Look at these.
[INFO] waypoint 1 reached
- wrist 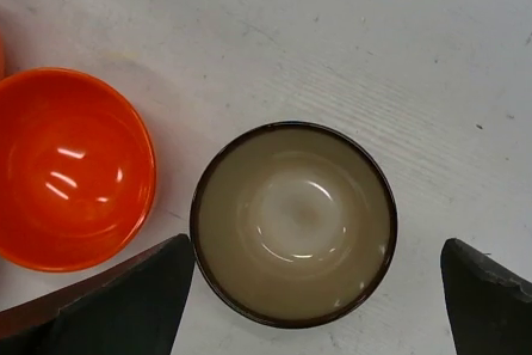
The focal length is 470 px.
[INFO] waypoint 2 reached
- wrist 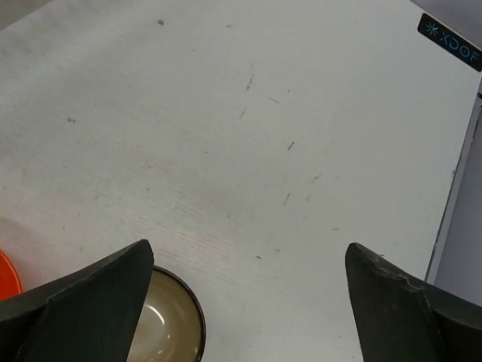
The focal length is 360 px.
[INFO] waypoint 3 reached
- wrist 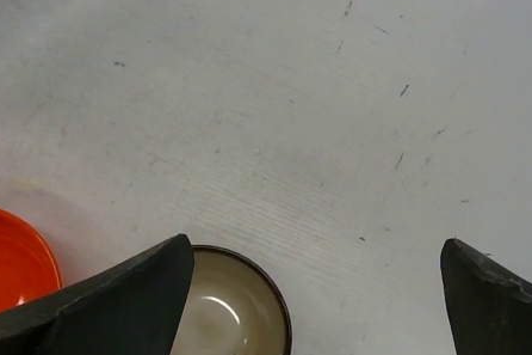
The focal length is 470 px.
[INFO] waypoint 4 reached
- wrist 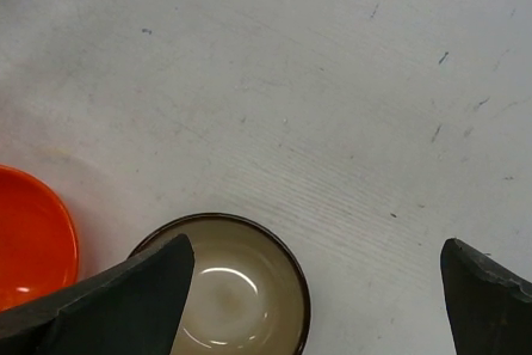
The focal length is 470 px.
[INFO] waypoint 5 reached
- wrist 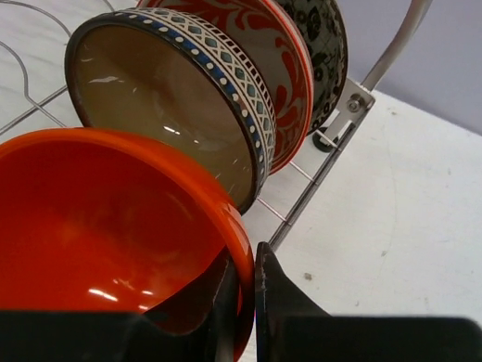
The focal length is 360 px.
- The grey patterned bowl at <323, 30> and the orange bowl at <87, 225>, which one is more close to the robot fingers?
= orange bowl
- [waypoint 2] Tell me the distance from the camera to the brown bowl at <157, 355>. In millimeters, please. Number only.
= 316
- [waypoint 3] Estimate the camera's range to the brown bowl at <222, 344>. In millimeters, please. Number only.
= 321
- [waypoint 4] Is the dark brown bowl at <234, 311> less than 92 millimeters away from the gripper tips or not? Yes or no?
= no
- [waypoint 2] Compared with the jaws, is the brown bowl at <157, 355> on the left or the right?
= left
